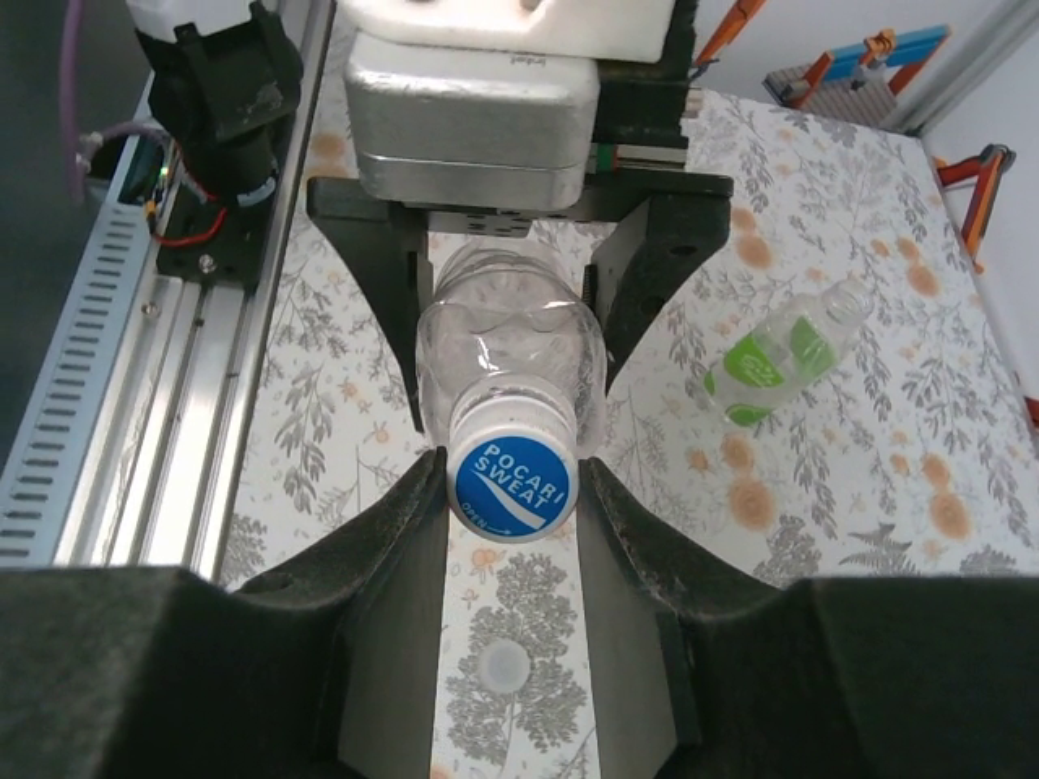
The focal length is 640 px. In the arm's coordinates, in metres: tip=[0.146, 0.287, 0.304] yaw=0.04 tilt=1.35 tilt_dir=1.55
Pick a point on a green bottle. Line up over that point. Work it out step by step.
Green bottle: at (802, 340)
Going straight down, the gripper lands at: (515, 468)
Offset right in the picture ≈ 0.246 m
Offset up in the picture ≈ 0.177 m
Picture right, in the arm's axes = (cos(yaw), sin(yaw)) = (cos(0.04), sin(0.04)) = (0.999, 0.040)
Picture up, in the arm's axes = (-sin(yaw), cos(yaw)) = (-0.040, 0.999)
Move = offset right × picture right + offset up × picture up = 0.246 × (0.999, 0.040) + 0.177 × (-0.040, 0.999) = (0.239, 0.187) m
Target = tip + move = (0.146, 0.287) + (0.239, 0.187) = (0.385, 0.474) m
Distance to move = √(0.239² + 0.187²) = 0.303 m
Lined up to begin with (within 0.02 m)? 0.303 ≥ 0.02, so no
